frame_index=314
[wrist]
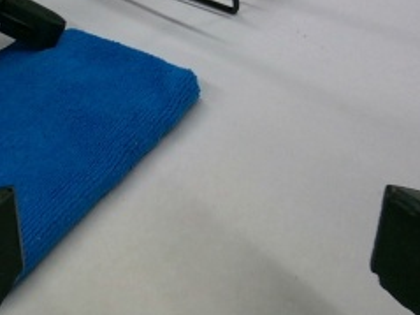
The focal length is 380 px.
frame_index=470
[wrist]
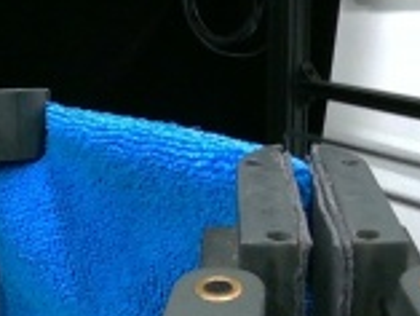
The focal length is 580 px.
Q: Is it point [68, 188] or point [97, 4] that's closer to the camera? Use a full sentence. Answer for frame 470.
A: The nearer to the camera, of point [68, 188] and point [97, 4], is point [68, 188].
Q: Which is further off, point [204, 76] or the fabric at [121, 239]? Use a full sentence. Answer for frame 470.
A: Depth comparison of point [204, 76] and the fabric at [121, 239]: the farther is point [204, 76].
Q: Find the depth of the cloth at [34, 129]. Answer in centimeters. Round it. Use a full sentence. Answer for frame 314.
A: The cloth at [34, 129] is at a depth of 20 cm.
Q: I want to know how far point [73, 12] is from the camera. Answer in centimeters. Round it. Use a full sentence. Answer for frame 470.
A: Point [73, 12] is at a depth of 125 cm.
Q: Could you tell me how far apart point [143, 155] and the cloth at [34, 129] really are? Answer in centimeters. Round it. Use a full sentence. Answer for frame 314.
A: Measured point to point, point [143, 155] and the cloth at [34, 129] are 6 cm apart.
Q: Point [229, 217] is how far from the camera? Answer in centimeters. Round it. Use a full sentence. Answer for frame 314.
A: The camera is separated from point [229, 217] by 17 cm.
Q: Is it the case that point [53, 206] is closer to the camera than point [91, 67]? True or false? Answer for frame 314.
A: True
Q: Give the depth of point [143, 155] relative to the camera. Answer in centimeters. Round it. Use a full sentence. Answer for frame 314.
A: The z-distance from the camera to point [143, 155] is 19 cm.
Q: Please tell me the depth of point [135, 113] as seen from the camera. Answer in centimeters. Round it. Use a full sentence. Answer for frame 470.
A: The depth of point [135, 113] is 141 cm.
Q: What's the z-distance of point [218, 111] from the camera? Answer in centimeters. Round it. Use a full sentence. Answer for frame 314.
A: The depth at point [218, 111] is 21 cm.
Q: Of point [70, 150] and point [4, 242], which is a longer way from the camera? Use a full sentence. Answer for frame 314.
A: Of point [70, 150] and point [4, 242], the one with the larger depth is point [70, 150].
